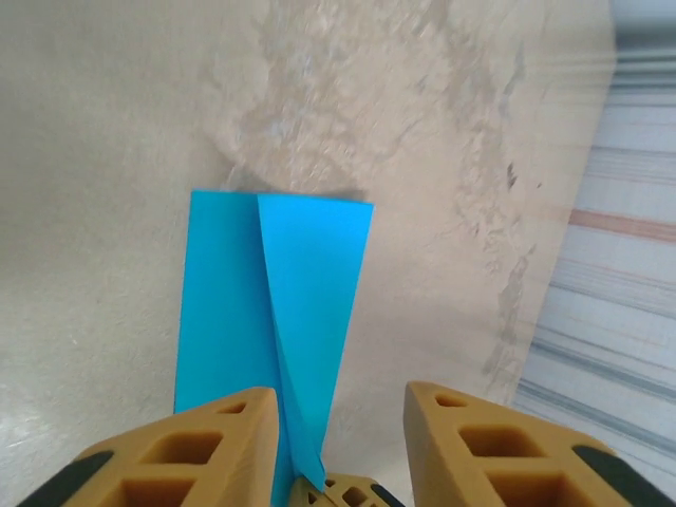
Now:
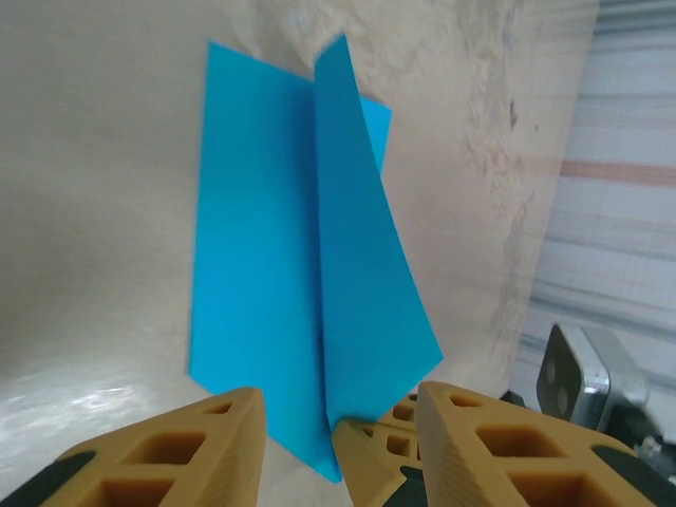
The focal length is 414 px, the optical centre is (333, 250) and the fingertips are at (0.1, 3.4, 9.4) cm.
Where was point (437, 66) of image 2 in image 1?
[425, 145]
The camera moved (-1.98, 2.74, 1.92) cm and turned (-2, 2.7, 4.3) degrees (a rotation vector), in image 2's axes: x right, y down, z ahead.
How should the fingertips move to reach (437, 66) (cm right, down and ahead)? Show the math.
Match in image 1: (425, 145)
Lens distortion: small
Corrected for the turn = (425, 145) rotated by (2, -2.7, -4.3) degrees = (397, 125)
Parallax in y = 125 − 66 = 59 px
Pixels from centre = 125 − 250 = -125 px
Depth = (focal length × move down − pixels from centre × move ahead) ÷ parallax = (414 × 2.74 − (-125) × 1.92) ÷ 59 = (1134.36 − (-240)) ÷ 59 = 1374.36 ÷ 59 = 23.3 cm
Right of the camera ≈ 5.9 cm
Down from the camera ≈ -10.5 cm
Offset = (right, down, depth) − fingertips = (5.9, -10.5, 23.3) − (0.1, 3.4, 9.4) = (5.8, -13.9, 13.9) cm
Between the fingers? no
